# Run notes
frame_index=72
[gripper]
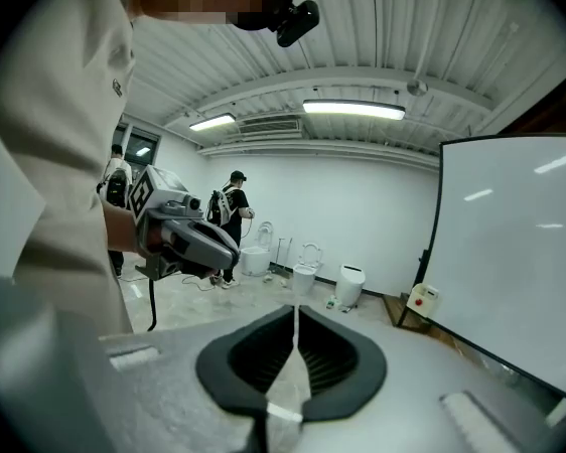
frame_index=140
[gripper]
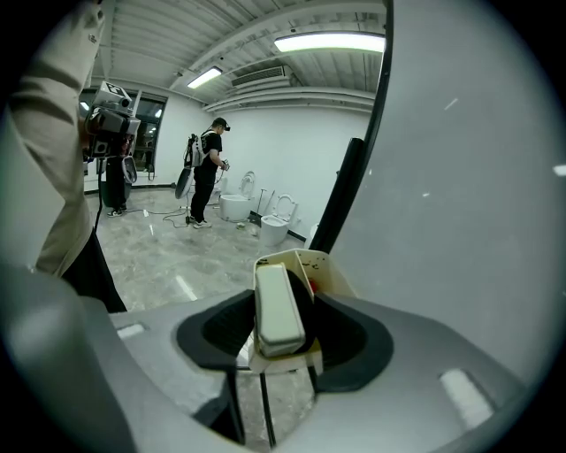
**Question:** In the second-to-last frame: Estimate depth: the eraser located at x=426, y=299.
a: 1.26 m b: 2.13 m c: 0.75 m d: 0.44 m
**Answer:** d

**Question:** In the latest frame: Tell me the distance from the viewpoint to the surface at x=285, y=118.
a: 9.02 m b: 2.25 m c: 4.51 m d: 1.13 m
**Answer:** b

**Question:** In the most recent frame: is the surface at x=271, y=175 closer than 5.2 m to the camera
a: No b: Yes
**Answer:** b

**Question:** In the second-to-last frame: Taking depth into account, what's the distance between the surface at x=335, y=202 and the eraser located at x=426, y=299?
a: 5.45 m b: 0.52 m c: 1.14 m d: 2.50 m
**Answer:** d

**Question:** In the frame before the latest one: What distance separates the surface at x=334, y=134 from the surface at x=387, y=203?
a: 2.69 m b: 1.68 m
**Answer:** b

